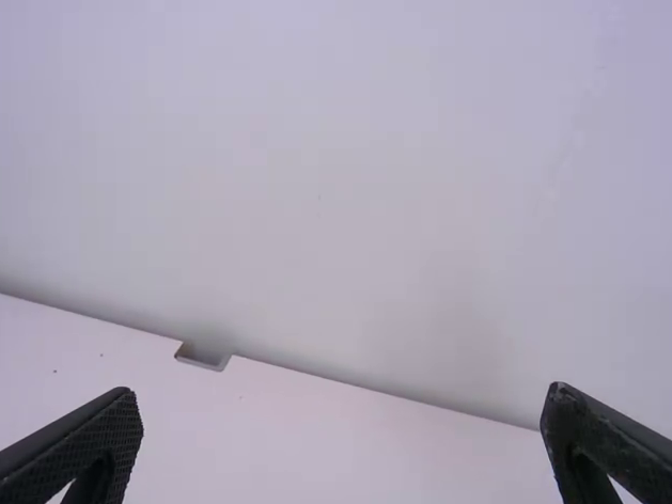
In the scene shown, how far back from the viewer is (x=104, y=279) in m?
0.540

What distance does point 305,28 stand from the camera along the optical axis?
352 mm

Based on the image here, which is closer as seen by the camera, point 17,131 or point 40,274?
point 17,131

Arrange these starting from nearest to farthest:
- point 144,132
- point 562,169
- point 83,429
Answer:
1. point 83,429
2. point 562,169
3. point 144,132

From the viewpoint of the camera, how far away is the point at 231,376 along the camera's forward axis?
50.1 cm

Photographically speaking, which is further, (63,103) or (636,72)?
(63,103)

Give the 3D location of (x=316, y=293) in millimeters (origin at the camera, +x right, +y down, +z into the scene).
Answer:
(-22, 47, 482)

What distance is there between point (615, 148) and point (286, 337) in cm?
39.6

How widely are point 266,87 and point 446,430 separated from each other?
16.36 inches

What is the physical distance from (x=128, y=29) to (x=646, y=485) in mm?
466

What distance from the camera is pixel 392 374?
20.42 inches

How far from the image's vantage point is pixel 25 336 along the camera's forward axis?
19.79 inches

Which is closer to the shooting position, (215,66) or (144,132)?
(215,66)

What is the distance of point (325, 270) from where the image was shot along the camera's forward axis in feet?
1.526

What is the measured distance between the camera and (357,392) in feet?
1.668

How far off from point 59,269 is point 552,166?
0.593 metres

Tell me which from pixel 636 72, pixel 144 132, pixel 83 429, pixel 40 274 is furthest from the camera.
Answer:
pixel 40 274

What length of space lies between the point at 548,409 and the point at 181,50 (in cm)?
41.0

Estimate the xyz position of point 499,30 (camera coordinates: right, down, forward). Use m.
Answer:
(0.127, -0.173, 0.325)

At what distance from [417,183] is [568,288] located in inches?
7.43

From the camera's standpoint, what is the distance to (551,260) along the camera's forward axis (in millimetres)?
407

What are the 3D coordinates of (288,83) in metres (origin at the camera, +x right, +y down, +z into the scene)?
(-0.042, -0.151, 0.377)

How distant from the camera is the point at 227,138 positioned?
0.413m
